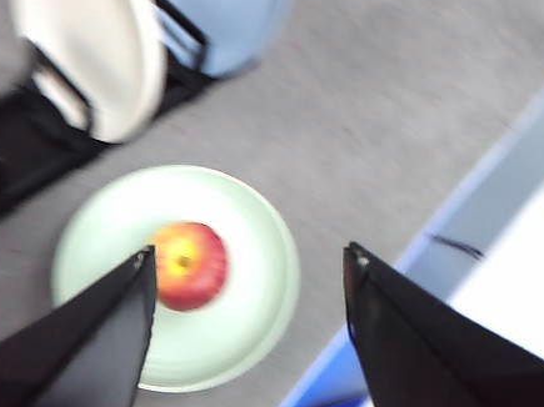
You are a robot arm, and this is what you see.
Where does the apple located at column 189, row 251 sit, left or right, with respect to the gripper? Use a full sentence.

To reach the apple located at column 189, row 251, the hand has to go left.

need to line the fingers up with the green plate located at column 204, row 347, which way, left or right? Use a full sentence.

In the photo, the green plate located at column 204, row 347 is found to the left of the gripper.

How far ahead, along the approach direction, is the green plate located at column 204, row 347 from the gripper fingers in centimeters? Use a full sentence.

For the fingertips to be even with the green plate located at column 204, row 347, the arm must advance 26.7 cm.

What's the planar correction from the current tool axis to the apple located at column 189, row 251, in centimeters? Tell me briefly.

Shift 4.9 cm to the left and 16.2 cm down.

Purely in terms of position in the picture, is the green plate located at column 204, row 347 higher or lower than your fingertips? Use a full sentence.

The green plate located at column 204, row 347 is lower in the picture.

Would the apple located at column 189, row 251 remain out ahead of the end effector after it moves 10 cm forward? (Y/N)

Y.

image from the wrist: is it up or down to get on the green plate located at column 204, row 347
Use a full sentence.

From the wrist cam's viewpoint, getting the tool on the green plate located at column 204, row 347 means going down.

